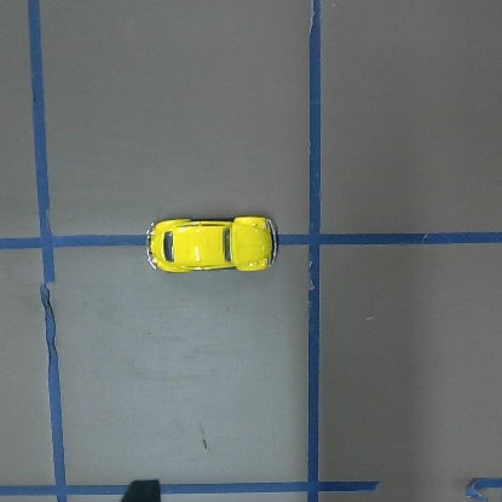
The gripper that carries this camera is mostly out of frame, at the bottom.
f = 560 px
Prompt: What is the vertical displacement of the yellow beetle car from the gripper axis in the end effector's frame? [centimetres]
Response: Up by 6 cm.

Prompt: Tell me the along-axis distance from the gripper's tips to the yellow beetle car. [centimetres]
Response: 33 cm.

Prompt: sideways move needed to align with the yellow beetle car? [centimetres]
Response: Left by 5 cm.

